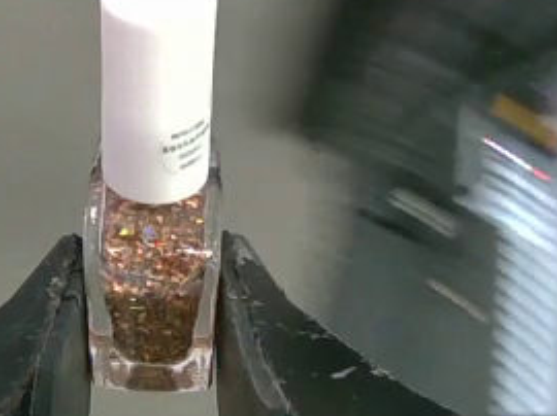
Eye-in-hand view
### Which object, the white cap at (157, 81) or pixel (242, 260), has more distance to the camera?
pixel (242, 260)

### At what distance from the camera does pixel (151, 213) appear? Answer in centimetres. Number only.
11.5

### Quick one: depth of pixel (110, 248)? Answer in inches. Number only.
4.5

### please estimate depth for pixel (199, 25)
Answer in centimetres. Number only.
10.0

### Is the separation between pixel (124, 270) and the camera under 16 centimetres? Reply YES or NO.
YES

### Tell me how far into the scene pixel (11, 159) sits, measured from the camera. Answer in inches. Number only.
15.9

